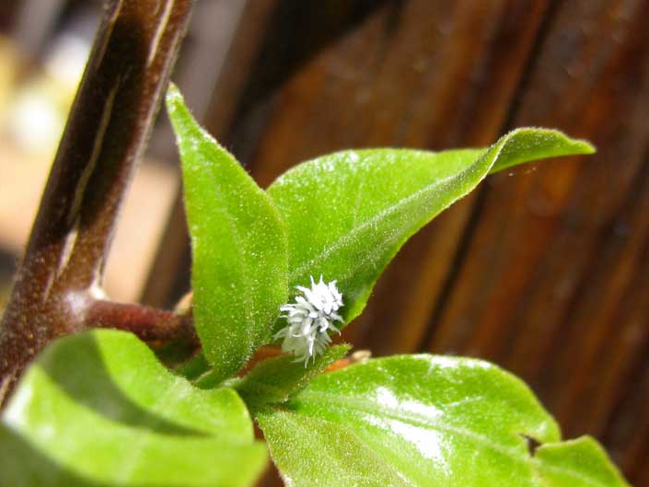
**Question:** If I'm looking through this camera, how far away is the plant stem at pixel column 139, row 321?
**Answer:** About 11.8 cm.

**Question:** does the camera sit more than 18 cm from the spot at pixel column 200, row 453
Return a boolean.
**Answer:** False

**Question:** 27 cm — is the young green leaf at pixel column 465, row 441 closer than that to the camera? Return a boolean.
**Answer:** True

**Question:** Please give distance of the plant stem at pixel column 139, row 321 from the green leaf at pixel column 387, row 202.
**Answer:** My estimate is 2.6 cm.

